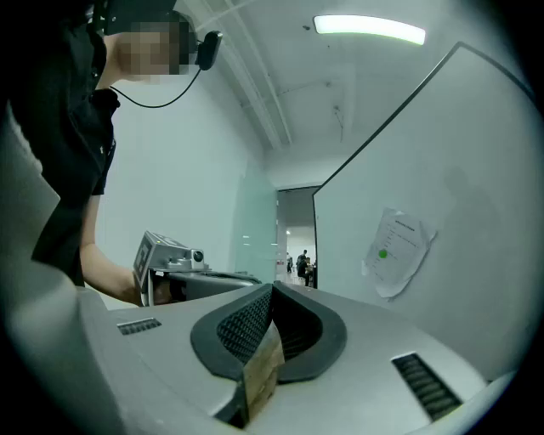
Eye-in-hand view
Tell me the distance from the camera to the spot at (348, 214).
57.8 cm
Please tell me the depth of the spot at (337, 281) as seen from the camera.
58.8 cm
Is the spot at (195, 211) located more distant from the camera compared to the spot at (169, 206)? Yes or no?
yes
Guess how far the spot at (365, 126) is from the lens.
183.1 cm
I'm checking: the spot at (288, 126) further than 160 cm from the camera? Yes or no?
yes
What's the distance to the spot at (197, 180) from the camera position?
98.8 cm
